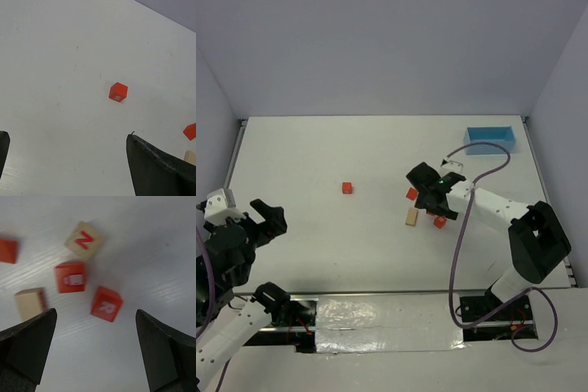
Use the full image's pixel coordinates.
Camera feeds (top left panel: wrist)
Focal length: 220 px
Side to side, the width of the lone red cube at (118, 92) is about 3.8 cm.
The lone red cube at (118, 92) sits 47.1 cm from the camera.
